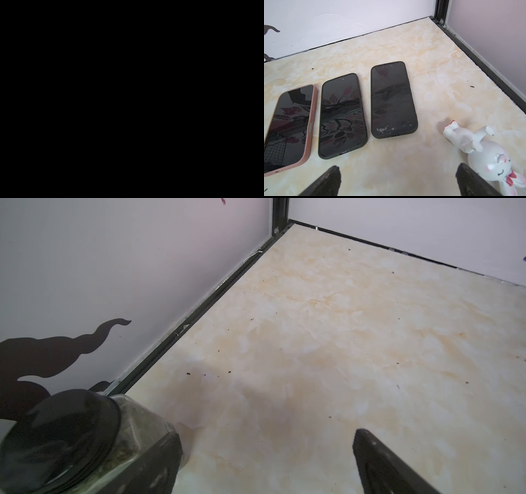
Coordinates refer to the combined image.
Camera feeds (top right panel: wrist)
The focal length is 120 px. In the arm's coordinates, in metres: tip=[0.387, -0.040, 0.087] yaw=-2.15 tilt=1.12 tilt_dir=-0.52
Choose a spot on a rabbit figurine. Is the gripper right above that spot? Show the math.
Rabbit figurine: pixel (488, 158)
Going straight down, the gripper lands at: (403, 181)
Error right in the picture ≈ 0.094 m
Error up in the picture ≈ 0.015 m
Picture right, in the arm's axes = (cos(yaw), sin(yaw)) = (cos(-2.15), sin(-2.15)) = (-0.547, -0.837)
Picture up, in the arm's axes = (-sin(yaw), cos(yaw)) = (0.837, -0.547)
Move = error right × picture right + error up × picture up = 0.094 × (-0.547, -0.837) + 0.015 × (0.837, -0.547) = (-0.039, -0.087) m
Target = tip + move = (0.387, -0.040) + (-0.039, -0.087) = (0.348, -0.127) m
Length of the move = √((-0.039)² + (-0.087)²) = 0.095 m
Lined up (within 0.02 m)? 0.095 ≥ 0.02, so no
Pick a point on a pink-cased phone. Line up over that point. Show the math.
Pink-cased phone: pixel (286, 130)
Going straight down, the gripper lands at: (403, 181)
Error right in the picture ≈ -0.190 m
Error up in the picture ≈ 0.069 m
Picture right, in the arm's axes = (cos(yaw), sin(yaw)) = (cos(-2.15), sin(-2.15)) = (-0.547, -0.837)
Picture up, in the arm's axes = (-sin(yaw), cos(yaw)) = (0.837, -0.547)
Move = error right × picture right + error up × picture up = -0.190 × (-0.547, -0.837) + 0.069 × (0.837, -0.547) = (0.162, 0.121) m
Target = tip + move = (0.387, -0.040) + (0.162, 0.121) = (0.549, 0.081) m
Length of the move = √(0.162² + 0.121²) = 0.202 m
Lined up before moving (within 0.02 m)? 0.202 ≥ 0.02, so no
